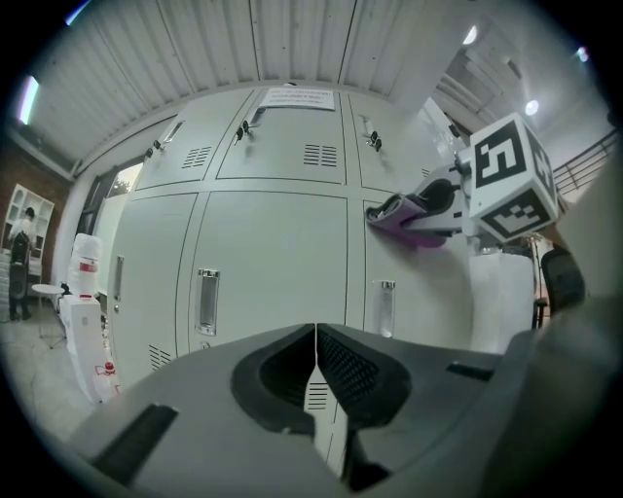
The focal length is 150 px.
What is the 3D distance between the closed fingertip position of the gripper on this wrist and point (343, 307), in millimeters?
118

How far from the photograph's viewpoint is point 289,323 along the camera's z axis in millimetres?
204

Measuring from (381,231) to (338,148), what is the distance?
0.205 m

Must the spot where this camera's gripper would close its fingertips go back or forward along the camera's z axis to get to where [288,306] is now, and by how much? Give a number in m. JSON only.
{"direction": "forward", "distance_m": 0.100}

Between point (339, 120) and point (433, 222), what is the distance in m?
0.356

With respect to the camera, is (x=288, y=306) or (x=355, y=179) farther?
(x=355, y=179)

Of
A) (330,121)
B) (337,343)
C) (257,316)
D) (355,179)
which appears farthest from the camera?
(330,121)

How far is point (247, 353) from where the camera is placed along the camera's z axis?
5.7cm

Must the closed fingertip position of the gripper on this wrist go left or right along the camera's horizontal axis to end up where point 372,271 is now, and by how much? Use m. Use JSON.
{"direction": "right", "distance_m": 0.090}

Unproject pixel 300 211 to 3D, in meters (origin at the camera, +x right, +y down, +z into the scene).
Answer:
(-0.021, -0.065, 0.243)

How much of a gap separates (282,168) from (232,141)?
6.41 inches

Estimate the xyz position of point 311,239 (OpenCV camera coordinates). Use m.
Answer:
(-0.001, -0.016, 0.234)

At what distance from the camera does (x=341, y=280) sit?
0.224 m

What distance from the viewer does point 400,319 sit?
0.713 ft

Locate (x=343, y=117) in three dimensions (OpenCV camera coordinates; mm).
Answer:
(83, -363, 315)

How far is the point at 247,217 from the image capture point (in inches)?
9.22

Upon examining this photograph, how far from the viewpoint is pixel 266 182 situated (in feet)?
0.825

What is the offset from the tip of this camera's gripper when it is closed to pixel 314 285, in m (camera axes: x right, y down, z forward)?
(-0.005, 0.001, 0.110)

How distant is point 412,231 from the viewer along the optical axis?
19.6 cm

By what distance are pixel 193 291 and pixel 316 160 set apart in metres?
0.335

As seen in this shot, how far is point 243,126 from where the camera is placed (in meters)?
0.251

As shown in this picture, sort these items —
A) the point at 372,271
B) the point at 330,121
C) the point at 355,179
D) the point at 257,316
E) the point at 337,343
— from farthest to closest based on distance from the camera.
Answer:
the point at 330,121 → the point at 355,179 → the point at 372,271 → the point at 257,316 → the point at 337,343

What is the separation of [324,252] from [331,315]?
0.325 feet

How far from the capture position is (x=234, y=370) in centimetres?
4.3

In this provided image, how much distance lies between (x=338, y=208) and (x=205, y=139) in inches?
15.00

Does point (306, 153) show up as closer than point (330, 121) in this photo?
Yes

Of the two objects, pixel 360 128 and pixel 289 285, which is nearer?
pixel 289 285
